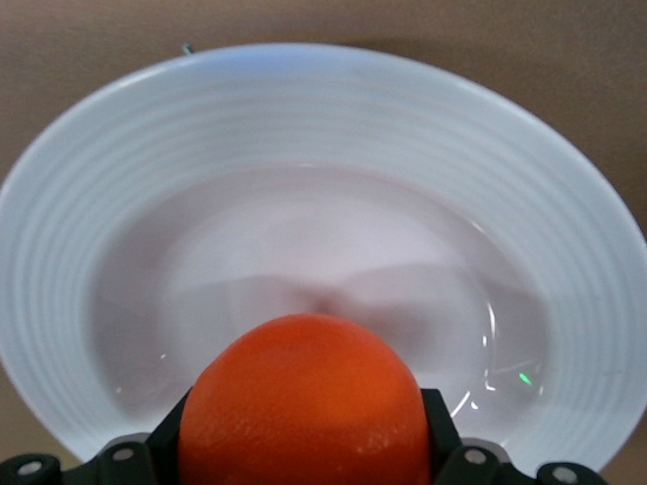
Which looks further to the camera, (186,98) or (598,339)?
(598,339)

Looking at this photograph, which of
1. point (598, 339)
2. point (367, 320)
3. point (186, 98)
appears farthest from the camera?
point (367, 320)

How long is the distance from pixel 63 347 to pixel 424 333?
0.413ft

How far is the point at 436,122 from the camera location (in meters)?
0.111

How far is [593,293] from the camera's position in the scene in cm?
13.0

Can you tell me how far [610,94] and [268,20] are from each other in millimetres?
98

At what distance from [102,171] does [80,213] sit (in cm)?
1.7

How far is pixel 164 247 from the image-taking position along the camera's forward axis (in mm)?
151

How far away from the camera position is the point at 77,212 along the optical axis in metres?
0.133

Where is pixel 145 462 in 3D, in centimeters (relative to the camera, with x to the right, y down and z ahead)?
(-4.2, 5.3, 10.9)

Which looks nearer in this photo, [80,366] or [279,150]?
[279,150]

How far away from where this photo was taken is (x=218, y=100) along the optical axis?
0.112 metres

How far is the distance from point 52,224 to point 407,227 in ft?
0.343

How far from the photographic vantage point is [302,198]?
0.140 m

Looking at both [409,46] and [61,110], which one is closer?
[409,46]

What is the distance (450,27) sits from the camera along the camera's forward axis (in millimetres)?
122

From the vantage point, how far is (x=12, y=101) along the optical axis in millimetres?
150

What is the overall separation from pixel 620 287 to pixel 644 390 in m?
0.040

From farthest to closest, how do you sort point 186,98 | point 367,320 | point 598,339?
point 367,320 → point 598,339 → point 186,98

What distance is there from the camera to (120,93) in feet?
0.363

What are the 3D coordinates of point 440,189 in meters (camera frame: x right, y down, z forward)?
(0.033, -0.015, 0.128)

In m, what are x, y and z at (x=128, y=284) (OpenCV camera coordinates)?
(-0.066, 0.014, 0.156)

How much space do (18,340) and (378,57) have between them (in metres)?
0.144
